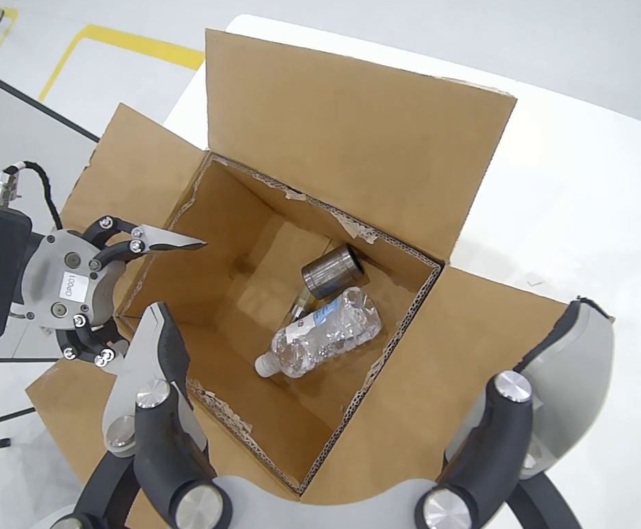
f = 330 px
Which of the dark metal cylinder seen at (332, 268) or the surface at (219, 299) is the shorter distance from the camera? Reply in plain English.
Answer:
The dark metal cylinder seen at (332, 268) sits closer.
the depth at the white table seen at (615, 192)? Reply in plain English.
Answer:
Its depth is about 36.4cm.
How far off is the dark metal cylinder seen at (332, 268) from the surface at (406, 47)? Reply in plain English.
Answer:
Best guess: 120.2cm.
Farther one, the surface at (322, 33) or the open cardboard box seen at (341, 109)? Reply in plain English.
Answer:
I'd go with the surface at (322, 33).
